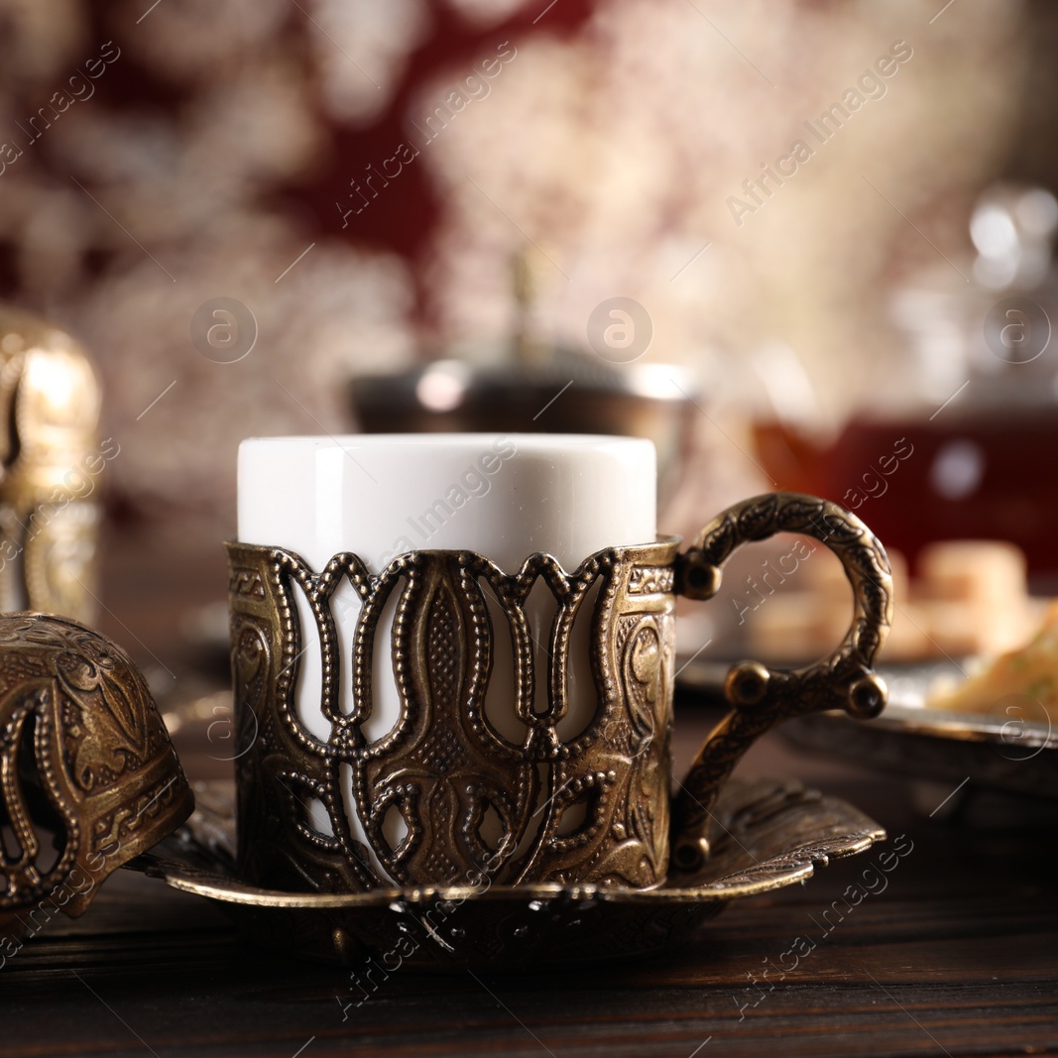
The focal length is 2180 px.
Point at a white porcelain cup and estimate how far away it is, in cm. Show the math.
Pixel: (443, 516)
Opposite edges: (240, 541), (652, 510)
Span in pixels = sqrt((652 - 240)^2 + (541 - 510)^2) = 413 px
True span ≈ 6.1 cm
Distance from the camera = focal length * true span / span in pixels = 2180 * 6.1 / 413 = 32.2 cm
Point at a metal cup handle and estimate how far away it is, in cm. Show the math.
Pixel: (765, 682)
Opposite edges: (696, 867), (835, 505)
Span in pixels = sqrt((835 - 696)^2 + (867 - 505)^2) = 388 px
True span ≈ 5.9 cm
Distance from the camera = focal length * true span / span in pixels = 2180 * 5.9 / 388 = 33.1 cm
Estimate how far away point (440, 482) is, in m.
0.315
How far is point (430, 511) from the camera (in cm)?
31.8
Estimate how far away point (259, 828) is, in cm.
33.3
